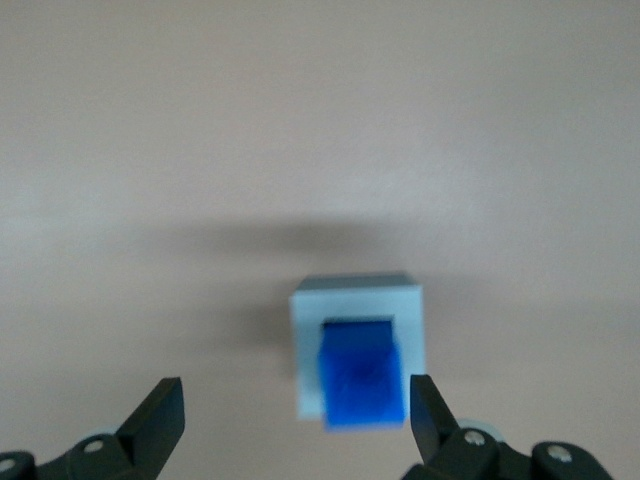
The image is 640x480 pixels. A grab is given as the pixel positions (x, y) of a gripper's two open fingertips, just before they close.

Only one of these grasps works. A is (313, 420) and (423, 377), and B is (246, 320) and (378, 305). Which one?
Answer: A

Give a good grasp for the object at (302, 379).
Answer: [[291, 350], [426, 339]]

